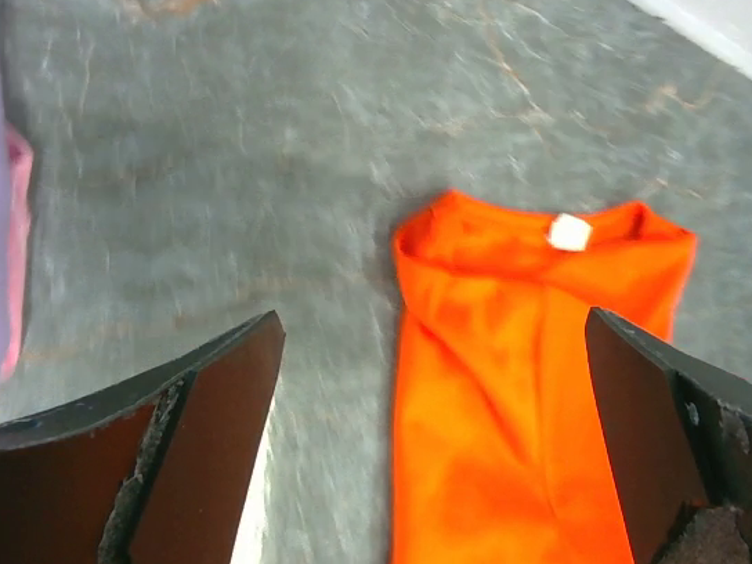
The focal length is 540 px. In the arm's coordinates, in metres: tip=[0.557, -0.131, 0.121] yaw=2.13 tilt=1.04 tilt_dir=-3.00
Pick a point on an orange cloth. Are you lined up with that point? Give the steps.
Orange cloth: pixel (505, 496)
Spot straight below the gripper: (299, 307)
Gap right in the picture ≈ 0.103 m
Gap up in the picture ≈ -0.101 m
Picture right, in the arm's axes = (cos(yaw), sin(yaw)) = (cos(2.13), sin(2.13)) = (-0.531, 0.848)
Picture up, in the arm's axes = (-sin(yaw), cos(yaw)) = (-0.848, -0.531)
Move = gap right × picture right + gap up × picture up = 0.103 × (-0.531, 0.848) + (-0.101) × (-0.848, -0.531) = (0.031, 0.141) m
Goal = tip + move = (0.557, -0.131) + (0.031, 0.141) = (0.588, 0.010) m
Distance to move = √(0.031² + 0.141²) = 0.144 m
Lined up (within 0.02 m)? 0.144 ≥ 0.02, so no
